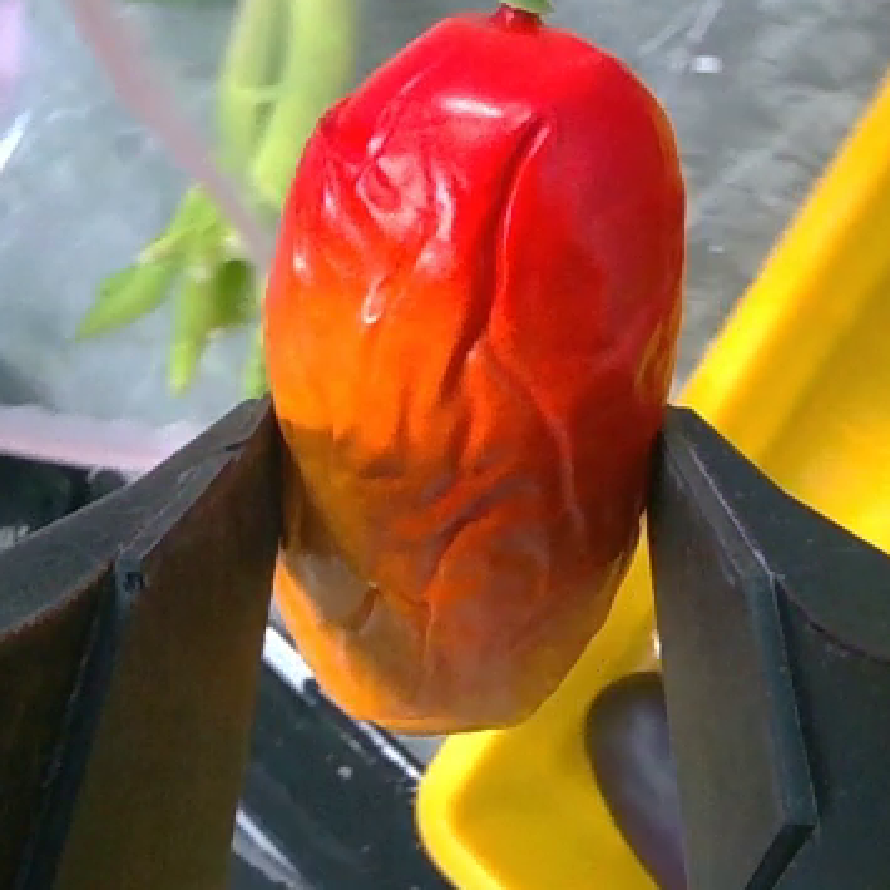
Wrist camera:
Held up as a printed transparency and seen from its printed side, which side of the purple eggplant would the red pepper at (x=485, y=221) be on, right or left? Left
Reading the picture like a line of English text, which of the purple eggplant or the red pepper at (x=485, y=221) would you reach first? The red pepper
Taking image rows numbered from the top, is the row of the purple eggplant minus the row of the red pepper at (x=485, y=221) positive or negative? Positive
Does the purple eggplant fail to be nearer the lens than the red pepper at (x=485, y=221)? Yes
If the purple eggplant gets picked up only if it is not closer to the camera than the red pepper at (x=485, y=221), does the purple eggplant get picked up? Yes
